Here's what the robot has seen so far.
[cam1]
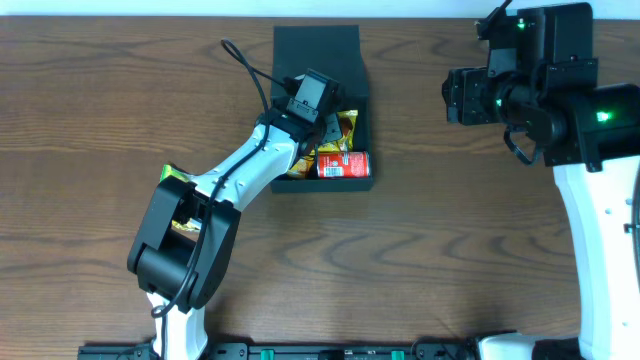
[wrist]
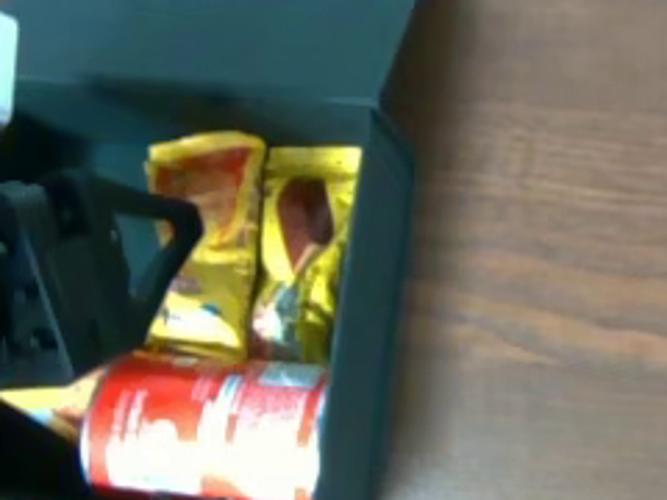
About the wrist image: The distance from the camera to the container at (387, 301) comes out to 43 centimetres.
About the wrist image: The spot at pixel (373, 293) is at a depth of 41 centimetres.
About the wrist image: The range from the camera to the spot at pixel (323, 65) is 40 centimetres.
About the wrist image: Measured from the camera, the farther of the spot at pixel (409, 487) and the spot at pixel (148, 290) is the spot at pixel (409, 487).
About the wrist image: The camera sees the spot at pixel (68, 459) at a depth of 47 centimetres.
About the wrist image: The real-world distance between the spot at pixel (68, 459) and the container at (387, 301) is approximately 17 centimetres.
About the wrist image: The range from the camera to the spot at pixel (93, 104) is 45 centimetres.
